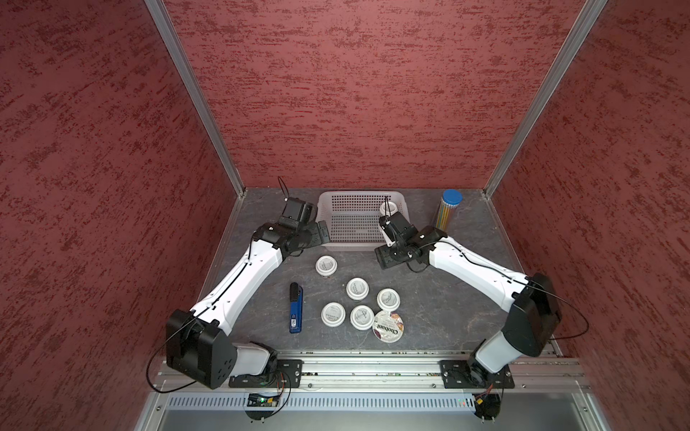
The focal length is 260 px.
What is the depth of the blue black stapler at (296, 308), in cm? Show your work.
Physical size ~ 15.7 cm
Endpoints: (296, 282), (296, 333)
Size in the image = 333 - 282 = 51 px
Distance from the camera = focal length * physical size / size in the image = 260 * 15.7 / 51 = 80.0 cm
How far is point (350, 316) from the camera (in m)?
0.797
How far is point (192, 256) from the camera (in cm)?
91.3
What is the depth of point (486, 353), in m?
0.617
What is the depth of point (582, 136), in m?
0.770
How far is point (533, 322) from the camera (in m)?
0.432
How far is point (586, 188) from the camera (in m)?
0.755
